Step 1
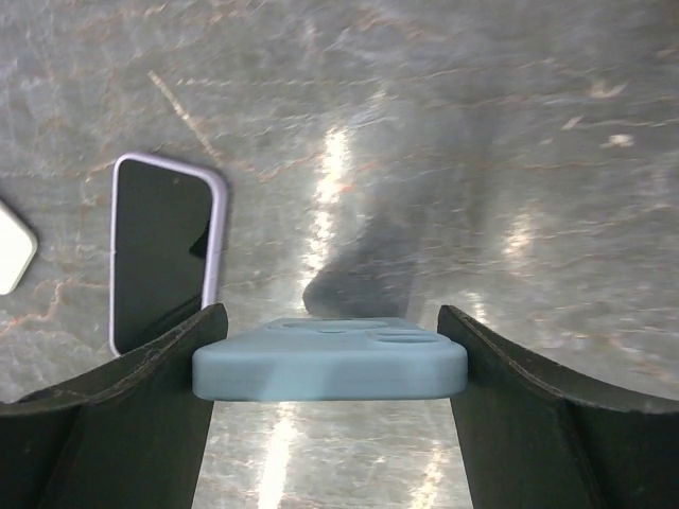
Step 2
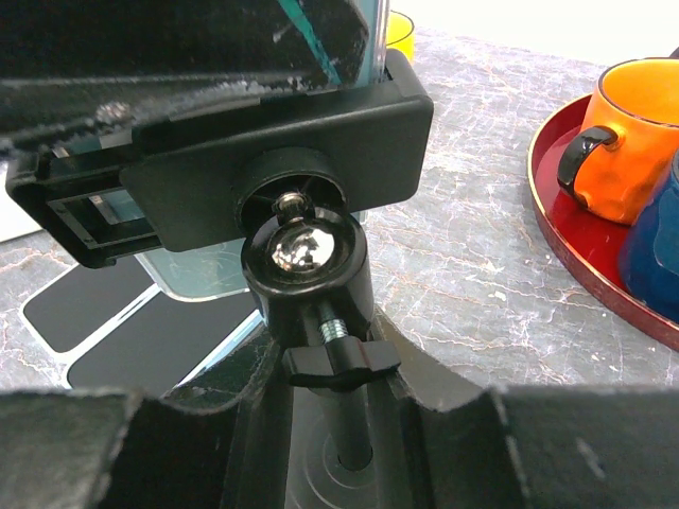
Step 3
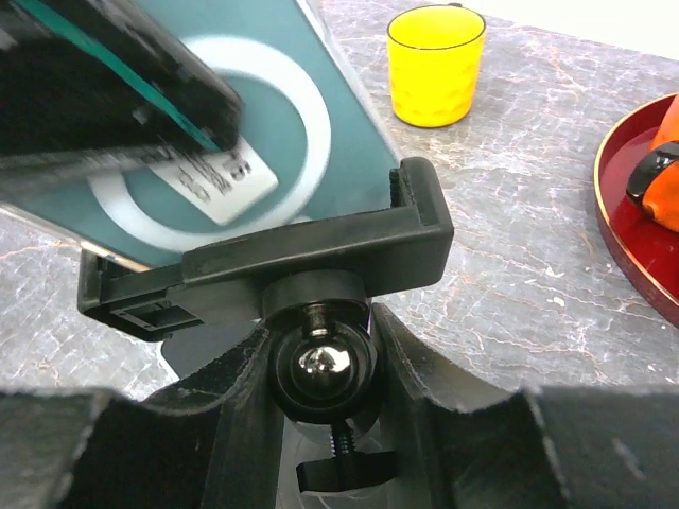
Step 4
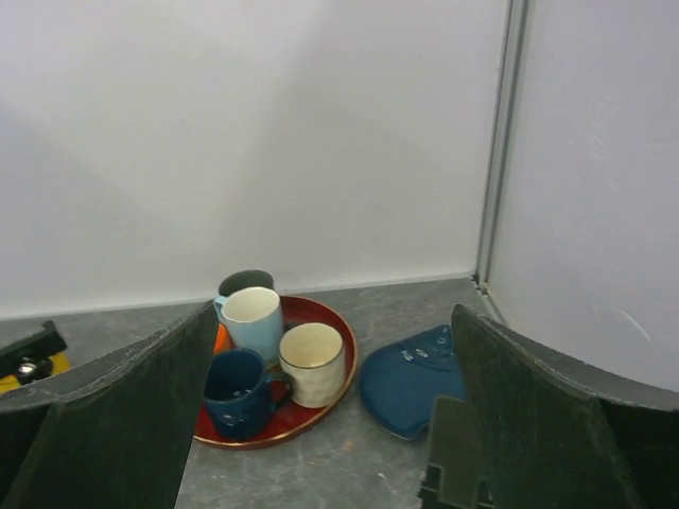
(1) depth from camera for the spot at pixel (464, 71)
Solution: 25.9 in.
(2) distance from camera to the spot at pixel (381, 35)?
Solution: 24.5 in.
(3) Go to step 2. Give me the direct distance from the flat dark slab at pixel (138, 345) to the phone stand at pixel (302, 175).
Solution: 8.8 in.
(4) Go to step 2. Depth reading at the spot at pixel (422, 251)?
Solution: 12.1 in.
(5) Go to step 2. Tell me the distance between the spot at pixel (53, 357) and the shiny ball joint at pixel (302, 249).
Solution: 10.3 in.
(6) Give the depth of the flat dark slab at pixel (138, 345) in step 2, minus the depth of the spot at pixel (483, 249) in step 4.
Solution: -21.5 in.
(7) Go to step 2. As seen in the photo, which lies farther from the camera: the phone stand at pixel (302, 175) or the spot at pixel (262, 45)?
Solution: The phone stand at pixel (302, 175).
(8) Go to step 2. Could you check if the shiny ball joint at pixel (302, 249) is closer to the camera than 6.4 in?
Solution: Yes.
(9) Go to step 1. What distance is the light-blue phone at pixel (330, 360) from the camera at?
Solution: 3.9 in.
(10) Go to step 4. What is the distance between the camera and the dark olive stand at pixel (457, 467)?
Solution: 15.2 in.
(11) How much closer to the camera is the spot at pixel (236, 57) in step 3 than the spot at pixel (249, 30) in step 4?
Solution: 20.7 in.
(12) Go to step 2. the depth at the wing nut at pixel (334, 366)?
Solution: 3.1 in.
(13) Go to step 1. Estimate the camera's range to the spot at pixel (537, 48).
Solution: 7.5 in.
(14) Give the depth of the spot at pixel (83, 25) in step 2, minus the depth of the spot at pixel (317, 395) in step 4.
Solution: -19.4 in.
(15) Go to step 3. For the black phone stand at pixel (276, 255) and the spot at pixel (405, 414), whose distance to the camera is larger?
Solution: The black phone stand at pixel (276, 255).
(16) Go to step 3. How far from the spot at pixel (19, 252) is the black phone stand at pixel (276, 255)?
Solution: 16.1 in.
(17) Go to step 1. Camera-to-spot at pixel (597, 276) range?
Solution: 8.3 in.
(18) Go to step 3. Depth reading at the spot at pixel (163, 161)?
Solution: 3.3 in.
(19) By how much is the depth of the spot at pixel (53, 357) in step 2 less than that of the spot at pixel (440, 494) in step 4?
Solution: 4.7 in.
